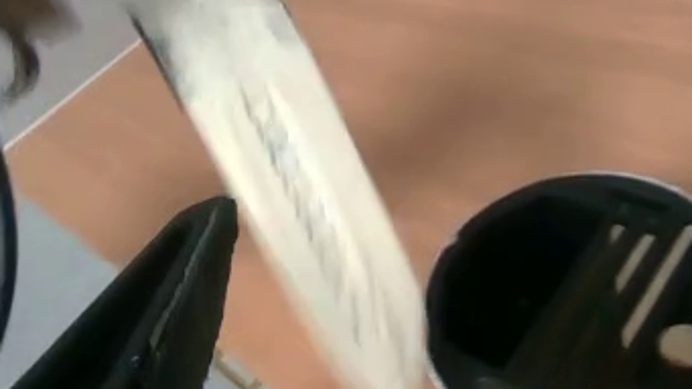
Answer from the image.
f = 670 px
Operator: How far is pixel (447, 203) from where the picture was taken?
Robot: 64.6 cm, roughly.
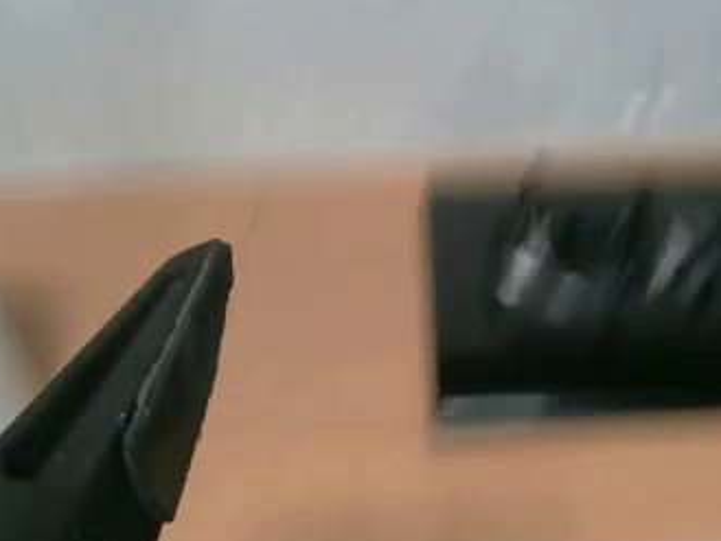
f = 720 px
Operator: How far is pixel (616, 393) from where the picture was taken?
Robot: 49.8 cm, roughly.
